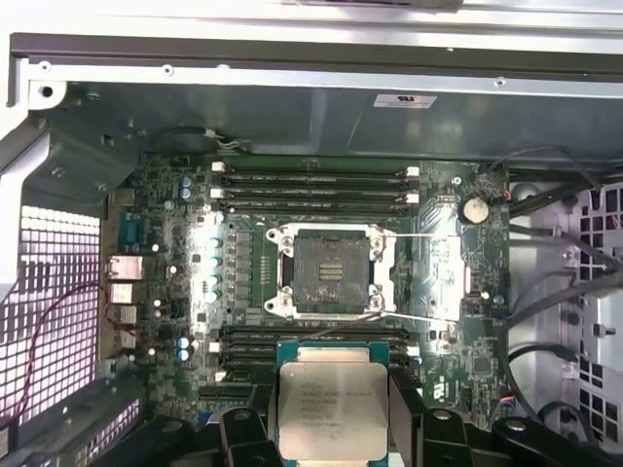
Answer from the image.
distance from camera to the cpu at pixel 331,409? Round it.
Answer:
~15 centimeters
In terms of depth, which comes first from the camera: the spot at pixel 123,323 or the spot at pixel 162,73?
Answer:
the spot at pixel 162,73
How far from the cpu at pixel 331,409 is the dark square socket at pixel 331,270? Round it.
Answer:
~16 centimeters
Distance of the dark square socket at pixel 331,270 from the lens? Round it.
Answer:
~30 centimeters
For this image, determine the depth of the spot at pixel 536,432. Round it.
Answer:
~10 centimeters
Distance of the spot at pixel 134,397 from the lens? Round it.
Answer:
~28 centimeters
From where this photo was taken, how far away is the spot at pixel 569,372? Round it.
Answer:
~32 centimeters
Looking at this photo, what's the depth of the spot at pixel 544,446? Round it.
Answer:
~9 centimeters
